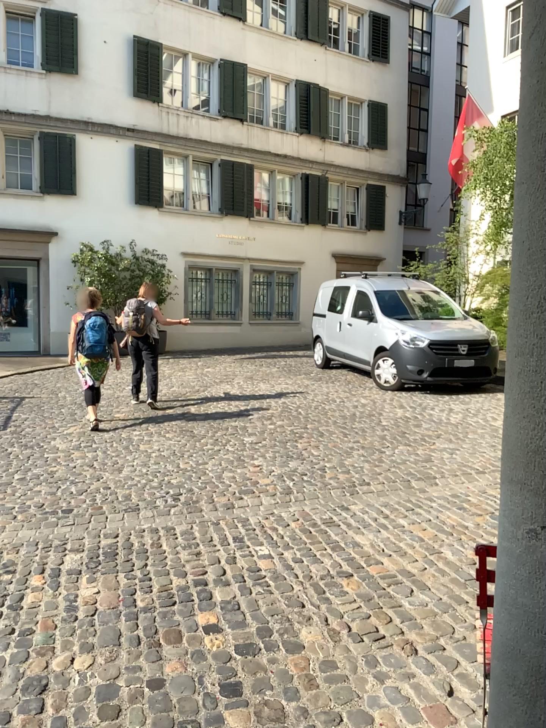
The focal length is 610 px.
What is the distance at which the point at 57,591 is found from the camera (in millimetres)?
3062

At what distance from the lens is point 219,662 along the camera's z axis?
2443 millimetres

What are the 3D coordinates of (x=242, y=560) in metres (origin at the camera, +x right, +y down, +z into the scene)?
(-0.18, 1.11, 3.42)

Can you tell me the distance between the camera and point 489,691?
1220 millimetres

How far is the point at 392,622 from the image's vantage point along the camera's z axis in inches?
106

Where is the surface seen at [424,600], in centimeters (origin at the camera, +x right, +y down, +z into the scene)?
(71, 113, 289)

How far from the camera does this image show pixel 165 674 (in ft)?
7.77

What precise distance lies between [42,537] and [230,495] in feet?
4.43

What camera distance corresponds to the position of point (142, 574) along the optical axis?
324 cm

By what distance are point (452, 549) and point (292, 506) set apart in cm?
119

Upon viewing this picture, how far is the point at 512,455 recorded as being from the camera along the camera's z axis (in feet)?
3.83

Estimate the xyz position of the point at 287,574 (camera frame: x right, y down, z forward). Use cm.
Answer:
(7, 113, 323)

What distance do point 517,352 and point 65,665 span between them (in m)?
2.21

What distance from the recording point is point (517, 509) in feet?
3.74

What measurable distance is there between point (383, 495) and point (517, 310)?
3519mm

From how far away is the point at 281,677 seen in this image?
234 cm
